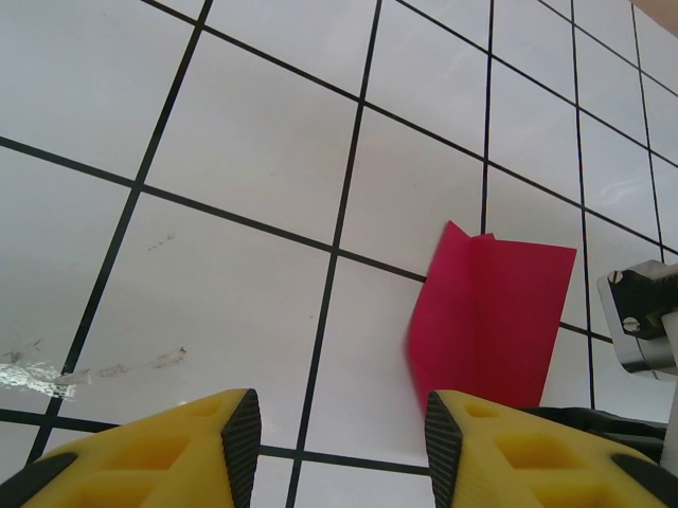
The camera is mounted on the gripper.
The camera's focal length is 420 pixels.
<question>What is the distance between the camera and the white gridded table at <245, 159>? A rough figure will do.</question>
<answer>about 8 inches</answer>
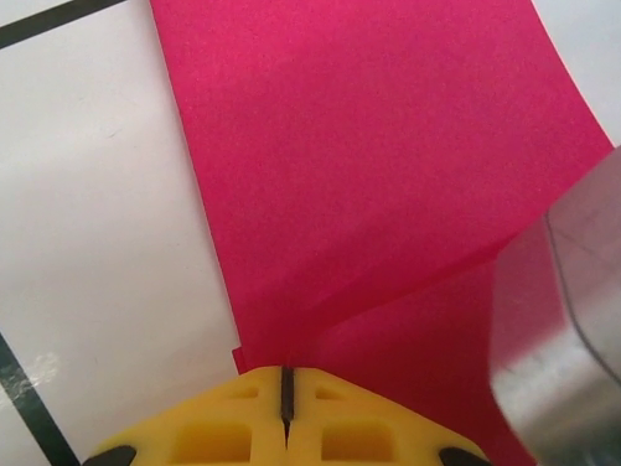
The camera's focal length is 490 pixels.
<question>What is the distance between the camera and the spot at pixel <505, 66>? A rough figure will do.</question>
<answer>about 5 inches</answer>
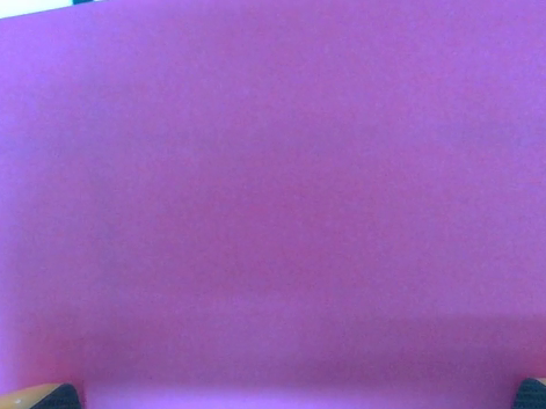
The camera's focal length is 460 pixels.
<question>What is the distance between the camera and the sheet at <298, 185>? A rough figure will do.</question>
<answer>about 3 inches</answer>
